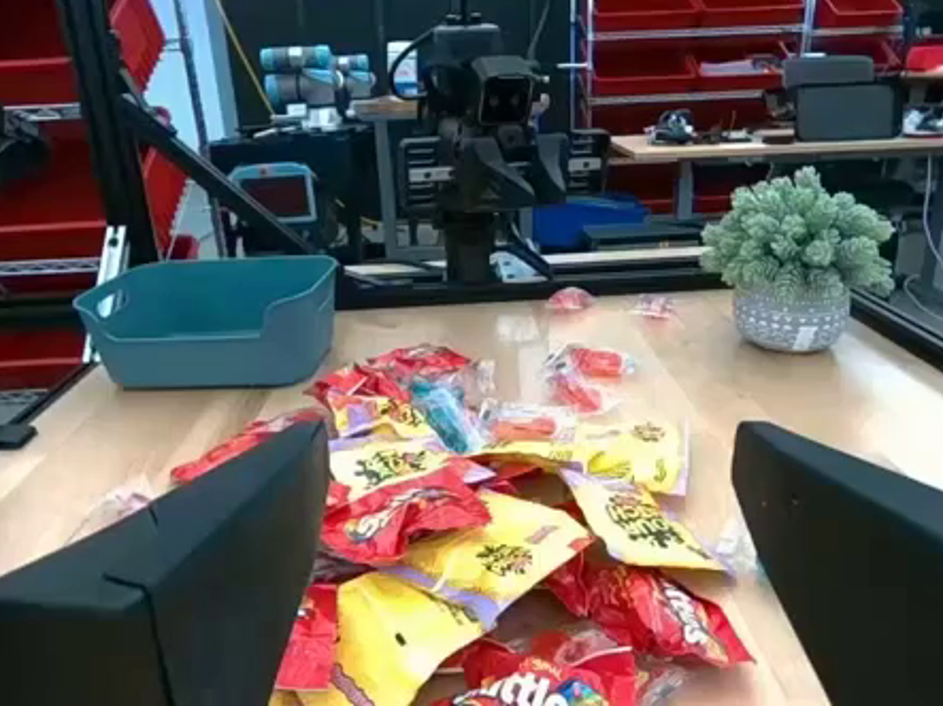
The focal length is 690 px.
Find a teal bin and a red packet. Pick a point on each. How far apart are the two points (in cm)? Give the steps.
Teal bin: at (235, 313), depth: about 68.4 cm
Red packet: at (424, 505), depth: about 32.1 cm
Offset across the image: about 23.1 cm
Depth offset = 68.4 - 32.1 = 36.3 cm
Total distance = sqrt(offset across the image^2 + depth offset^2) = sqrt(23.1^2 + 36.3^2) = 43.0 cm
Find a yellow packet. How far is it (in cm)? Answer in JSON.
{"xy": [405, 628], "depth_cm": 28.9}
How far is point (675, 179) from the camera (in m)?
2.829
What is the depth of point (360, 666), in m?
0.282
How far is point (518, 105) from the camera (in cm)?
57.3
